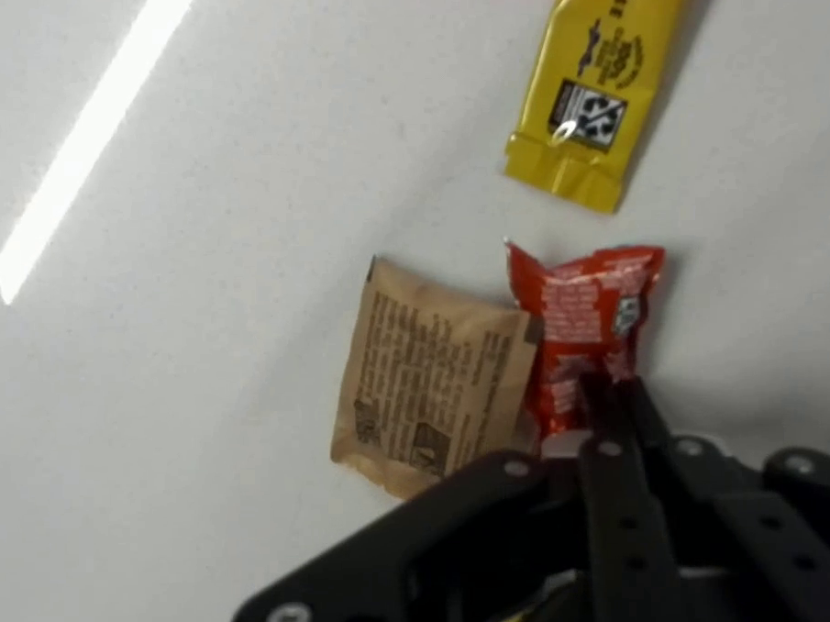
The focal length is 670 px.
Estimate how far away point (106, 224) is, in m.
0.180
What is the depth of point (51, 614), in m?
0.225
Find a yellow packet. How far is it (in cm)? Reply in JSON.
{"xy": [610, 35], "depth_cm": 14.4}
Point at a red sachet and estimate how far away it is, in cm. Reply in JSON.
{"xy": [585, 294], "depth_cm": 15.3}
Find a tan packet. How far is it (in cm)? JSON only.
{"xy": [442, 345], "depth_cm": 16.6}
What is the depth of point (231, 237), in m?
0.177
